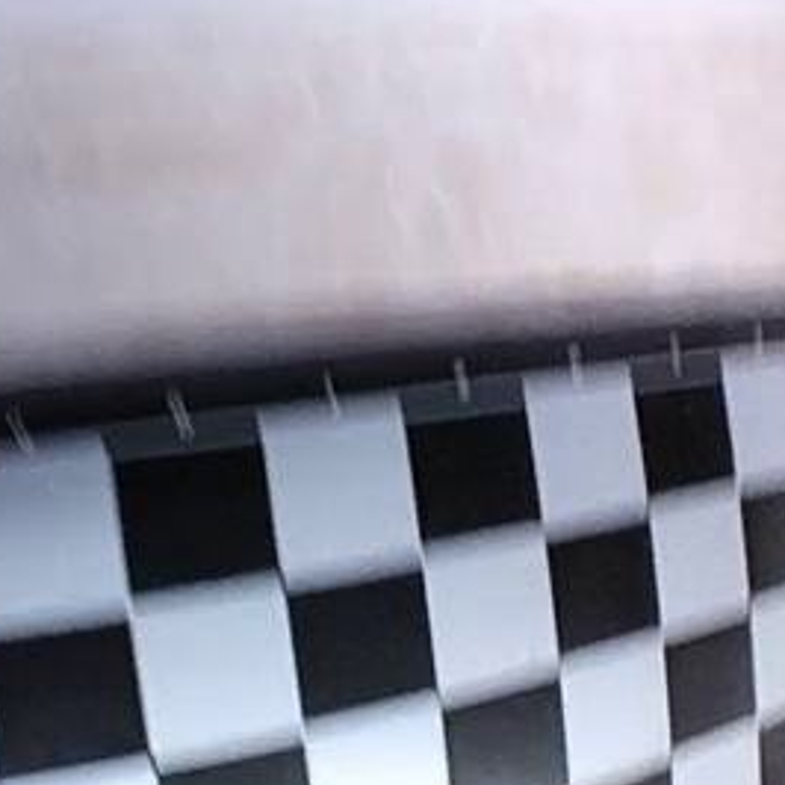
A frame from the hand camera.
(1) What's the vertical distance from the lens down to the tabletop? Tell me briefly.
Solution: The camera is at 0.218 metres.
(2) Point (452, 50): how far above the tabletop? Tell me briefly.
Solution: It's 0.000 metres up.
